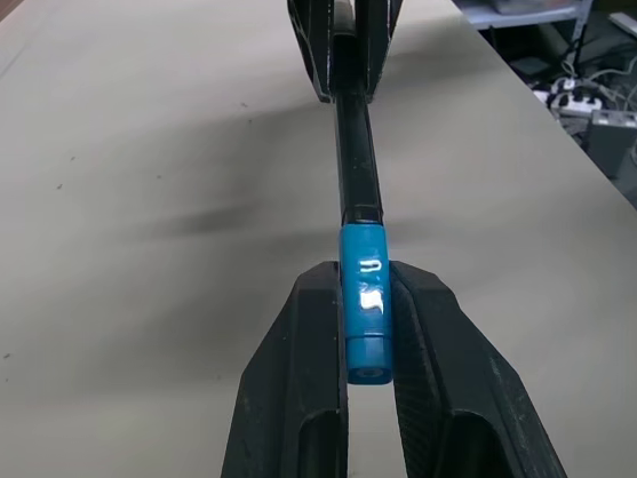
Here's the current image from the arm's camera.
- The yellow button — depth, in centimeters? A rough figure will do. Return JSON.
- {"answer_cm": null}
- At what distance from the camera does the cap appear, in centimeters? A rough figure will do. Return JSON.
- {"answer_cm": 9}
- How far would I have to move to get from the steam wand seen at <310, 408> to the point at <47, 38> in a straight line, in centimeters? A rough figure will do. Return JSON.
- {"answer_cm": null}
- Can you tell how far the point at <552, 469> is from the camera, in centimeters? A rough figure will do. Return JSON.
- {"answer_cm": 6}
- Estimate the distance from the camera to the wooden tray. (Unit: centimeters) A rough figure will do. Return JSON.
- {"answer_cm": null}
- Which is nearer in depth, the point at <353, 309> or the point at <241, 159>? Return JSON.
- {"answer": "point at <353, 309>"}
